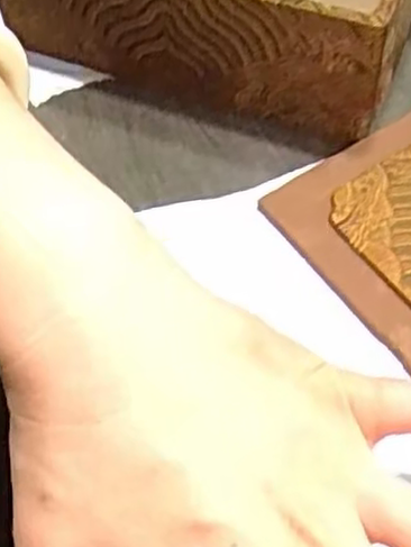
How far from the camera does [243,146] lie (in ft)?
1.169

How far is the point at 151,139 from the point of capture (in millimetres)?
354

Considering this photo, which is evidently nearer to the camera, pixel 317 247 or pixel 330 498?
pixel 330 498

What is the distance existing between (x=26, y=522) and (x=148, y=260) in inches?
3.03

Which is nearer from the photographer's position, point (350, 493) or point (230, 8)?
point (350, 493)

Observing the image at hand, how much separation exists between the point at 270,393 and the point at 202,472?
2.9 centimetres

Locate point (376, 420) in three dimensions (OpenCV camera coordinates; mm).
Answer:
(47, 41, 238)

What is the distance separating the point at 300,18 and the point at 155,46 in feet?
0.238

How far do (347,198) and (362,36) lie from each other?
2.46 inches

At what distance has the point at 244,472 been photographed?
21.8 centimetres

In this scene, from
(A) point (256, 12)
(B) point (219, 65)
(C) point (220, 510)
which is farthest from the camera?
(B) point (219, 65)

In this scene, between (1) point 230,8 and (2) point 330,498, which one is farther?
(1) point 230,8

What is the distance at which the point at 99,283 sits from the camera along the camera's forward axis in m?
0.217

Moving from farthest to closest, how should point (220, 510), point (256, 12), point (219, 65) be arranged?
point (219, 65) > point (256, 12) > point (220, 510)

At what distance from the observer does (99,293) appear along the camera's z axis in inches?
8.48

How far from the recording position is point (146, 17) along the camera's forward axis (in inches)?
13.06

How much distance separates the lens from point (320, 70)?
12.53 inches

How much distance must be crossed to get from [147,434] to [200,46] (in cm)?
18.1

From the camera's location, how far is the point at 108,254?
0.724ft

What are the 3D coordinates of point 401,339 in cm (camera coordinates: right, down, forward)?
(6.8, 2.3, 29.7)

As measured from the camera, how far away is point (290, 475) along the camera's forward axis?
22.2cm

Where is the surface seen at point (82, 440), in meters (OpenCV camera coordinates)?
(-0.032, 0.043, 0.213)
